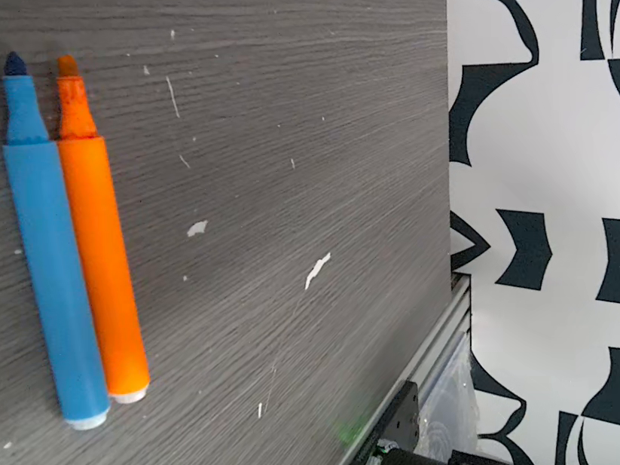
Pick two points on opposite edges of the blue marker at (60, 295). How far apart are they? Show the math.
Actual size ≈ 12.2 cm
Edge pixels: (10, 54), (88, 428)
Size in pixels = √((88 − 10)² + (428 − 54)²) = 382 px
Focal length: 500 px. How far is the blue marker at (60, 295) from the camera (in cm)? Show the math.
Depth = focal length × actual size ÷ size in pixels = 500 × 12.2 ÷ 382 = 16.0 cm
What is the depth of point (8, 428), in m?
0.17
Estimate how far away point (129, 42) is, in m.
0.20
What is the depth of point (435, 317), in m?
0.58
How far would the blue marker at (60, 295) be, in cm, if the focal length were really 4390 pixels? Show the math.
Depth = focal length × actual size ÷ size in pixels = 4390 × 12.2 ÷ 382 = 140.2 cm
